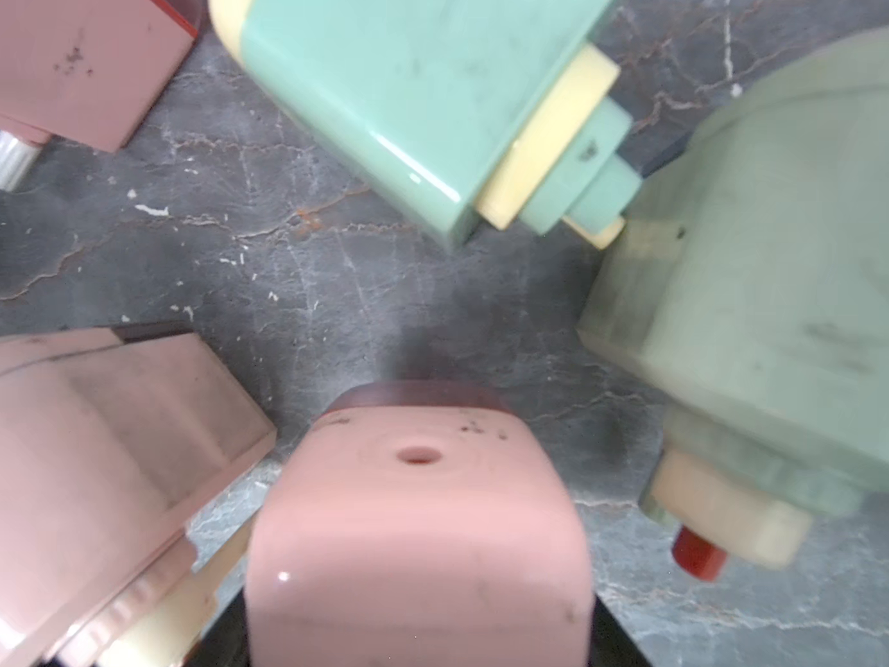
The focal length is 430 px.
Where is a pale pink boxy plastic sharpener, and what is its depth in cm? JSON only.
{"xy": [420, 590], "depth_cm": 6.0}
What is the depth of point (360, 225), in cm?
15.5
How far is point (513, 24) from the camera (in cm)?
7.0
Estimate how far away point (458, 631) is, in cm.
6.0
